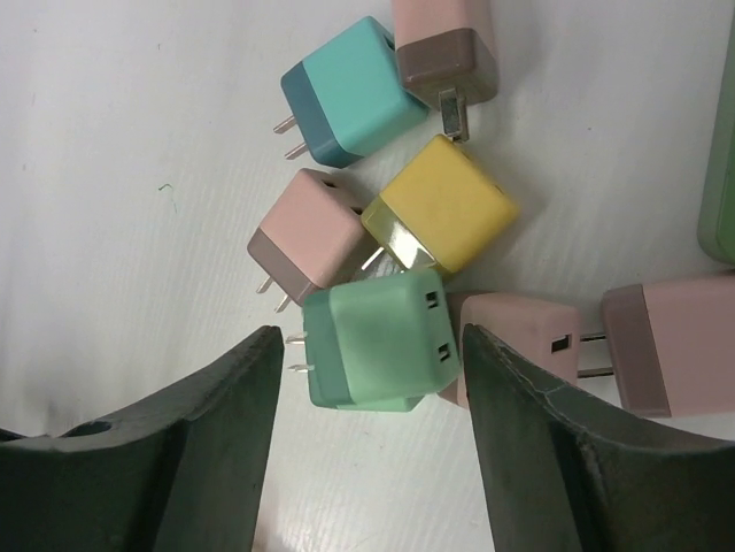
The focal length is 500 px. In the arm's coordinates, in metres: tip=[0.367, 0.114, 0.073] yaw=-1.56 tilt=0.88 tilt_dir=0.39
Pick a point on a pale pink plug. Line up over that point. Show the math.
Pale pink plug: pixel (697, 347)
Going straight down, the gripper lands at: (387, 325)
Offset right in the picture: about 0.090 m
Offset up in the picture: about -0.003 m
Picture right, in the arm's axes = (cos(yaw), sin(yaw)) = (cos(-1.56), sin(-1.56)) = (0.011, -1.000)
Picture up, in the arm's axes = (-sin(yaw), cos(yaw)) = (1.000, 0.011)
Move = offset right * picture right + offset up * picture up = 0.090 * (0.011, -1.000) + (-0.003) * (1.000, 0.011) = (-0.002, -0.090) m
Target = tip + move = (0.367, 0.114) + (-0.002, -0.090) = (0.365, 0.024) m
Distance to move = sqrt((-0.002)^2 + (-0.090)^2) = 0.090 m
Lined up already (within 0.02 m)? 0.090 >= 0.02, so no
